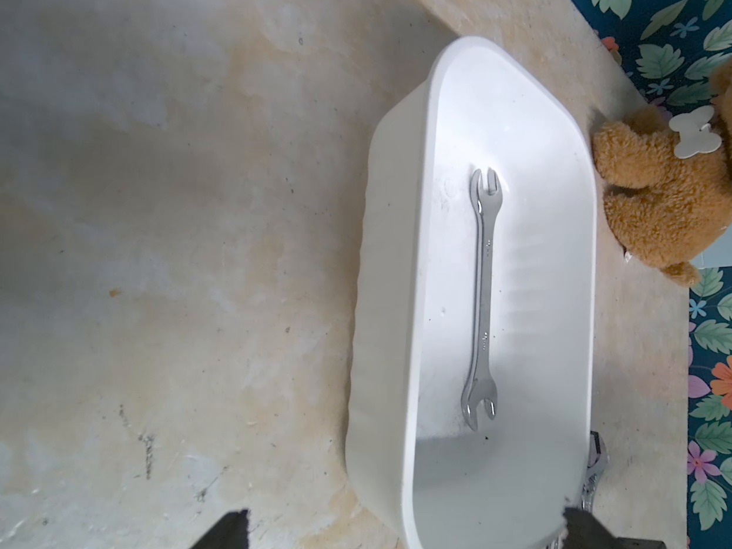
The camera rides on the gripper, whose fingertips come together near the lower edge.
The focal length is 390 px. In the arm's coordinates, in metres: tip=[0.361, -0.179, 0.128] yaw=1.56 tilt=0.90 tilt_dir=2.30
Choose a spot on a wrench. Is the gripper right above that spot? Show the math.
Wrench: at (481, 394)
Where the gripper would land: (251, 442)
Error right in the picture: about 0.147 m
Error up in the picture: about 0.009 m
Picture right, in the arm's axes = (cos(yaw), sin(yaw)) = (cos(1.56), sin(1.56)) = (0.011, 1.000)
Picture up, in the arm's axes = (-sin(yaw), cos(yaw)) = (-1.000, 0.011)
Move = error right * picture right + error up * picture up = 0.147 * (0.011, 1.000) + 0.009 * (-1.000, 0.011) = (-0.007, 0.147) m
Target = tip + move = (0.361, -0.179) + (-0.007, 0.147) = (0.354, -0.032) m
Distance to move = sqrt((-0.007)^2 + 0.147^2) = 0.147 m
Lined up (within 0.02 m)? 0.147 >= 0.02, so no
